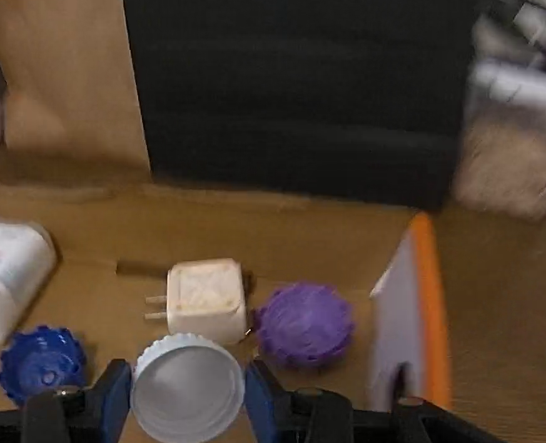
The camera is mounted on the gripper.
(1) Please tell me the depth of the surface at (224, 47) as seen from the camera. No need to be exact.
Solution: 13 in
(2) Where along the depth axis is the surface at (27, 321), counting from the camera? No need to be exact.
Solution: 11 in
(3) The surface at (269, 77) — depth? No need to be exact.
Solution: 13 in
